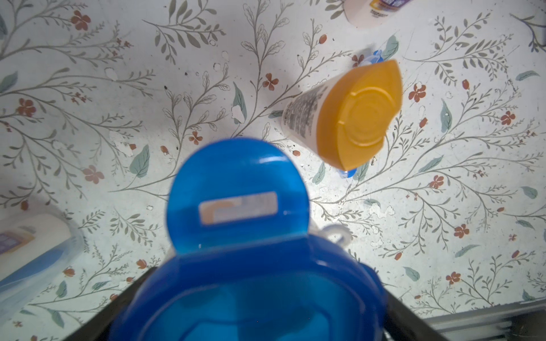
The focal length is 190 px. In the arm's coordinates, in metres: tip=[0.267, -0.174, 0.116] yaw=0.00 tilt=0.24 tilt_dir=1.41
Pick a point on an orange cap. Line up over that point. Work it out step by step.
Orange cap: at (363, 115)
Spot straight below the gripper: (255, 194)
Gap right in the image ≈ 0.044 m
Gap up in the image ≈ 0.073 m
Image right, in the arm's axes = (cos(yaw), sin(yaw)) = (cos(0.00), sin(0.00)) = (1.000, 0.000)
Image up, in the arm's axes = (-sin(yaw), cos(yaw)) = (0.000, 1.000)
Move = gap right · image right + gap up · image up = 0.044 · (1.000, 0.000) + 0.073 · (0.000, 1.000) = (0.044, 0.073) m
Target = tip + move = (0.267, -0.174) + (0.044, 0.073) = (0.311, -0.101) m
Distance to move = √(0.044² + 0.073²) = 0.085 m
Lined up to begin with (within 0.02 m)? 0.085 ≥ 0.02, so no
